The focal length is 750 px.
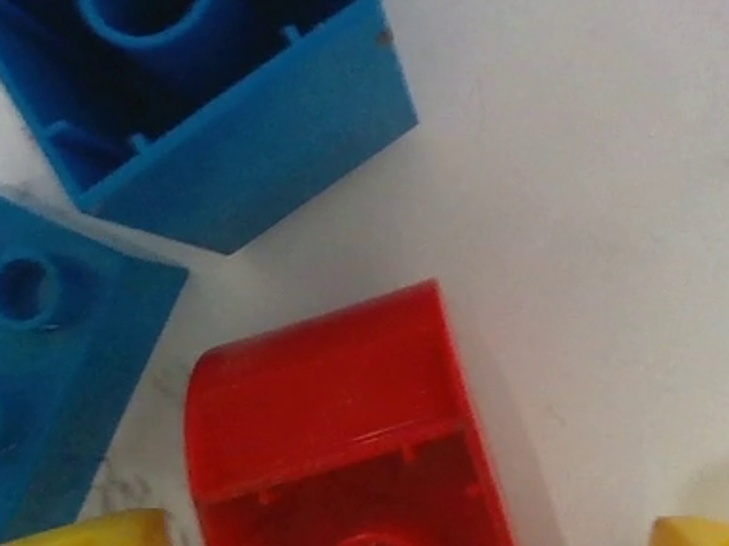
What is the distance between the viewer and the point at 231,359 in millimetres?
91

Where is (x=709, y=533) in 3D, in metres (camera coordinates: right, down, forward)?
(0.038, 0.029, 0.081)

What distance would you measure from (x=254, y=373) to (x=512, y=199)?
0.136ft

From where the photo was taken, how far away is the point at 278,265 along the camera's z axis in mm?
105

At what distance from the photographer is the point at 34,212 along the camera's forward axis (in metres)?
0.091

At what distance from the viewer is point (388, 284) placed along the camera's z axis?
0.334ft

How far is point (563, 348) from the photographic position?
0.320 feet

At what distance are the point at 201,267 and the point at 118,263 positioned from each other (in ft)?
0.062

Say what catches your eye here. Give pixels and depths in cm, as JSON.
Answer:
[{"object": "red brick", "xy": [350, 543], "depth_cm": 7.9}]

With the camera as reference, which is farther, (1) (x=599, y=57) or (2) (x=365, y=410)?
(1) (x=599, y=57)

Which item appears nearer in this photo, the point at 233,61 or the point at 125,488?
the point at 233,61

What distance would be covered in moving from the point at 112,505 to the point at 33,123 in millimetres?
61

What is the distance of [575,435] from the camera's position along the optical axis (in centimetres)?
9.6

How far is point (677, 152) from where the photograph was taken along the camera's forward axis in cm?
9.7

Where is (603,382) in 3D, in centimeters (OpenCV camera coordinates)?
(3.1, 1.4, 9.6)

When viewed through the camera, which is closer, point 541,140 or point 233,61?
point 233,61

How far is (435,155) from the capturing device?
102mm
